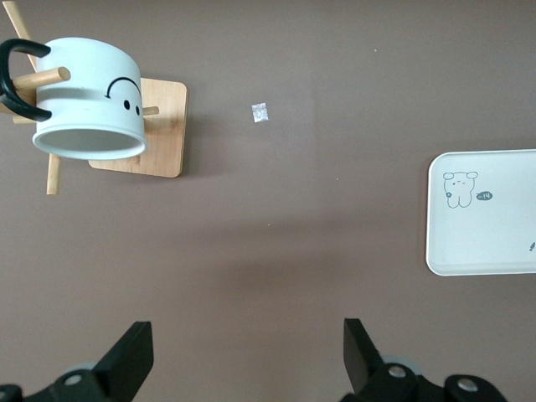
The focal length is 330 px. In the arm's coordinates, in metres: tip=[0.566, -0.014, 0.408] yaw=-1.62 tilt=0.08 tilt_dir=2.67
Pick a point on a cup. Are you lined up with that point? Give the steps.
Cup: at (88, 92)
Spot straight below the gripper: (272, 203)
Error right in the picture ≈ -0.145 m
Error up in the picture ≈ 0.141 m
Picture right, in the arm's axes = (cos(yaw), sin(yaw)) = (cos(-1.62), sin(-1.62)) = (-0.049, -0.999)
Picture up, in the arm's axes = (-sin(yaw), cos(yaw)) = (0.999, -0.049)
Move = error right · picture right + error up · picture up = -0.145 · (-0.049, -0.999) + 0.141 · (0.999, -0.049) = (0.148, 0.138) m
Target = tip + move = (0.566, -0.014) + (0.148, 0.138) = (0.714, 0.124) m
Length of the move = √(0.148² + 0.138²) = 0.202 m
Lined up (within 0.02 m)? 0.202 ≥ 0.02, so no
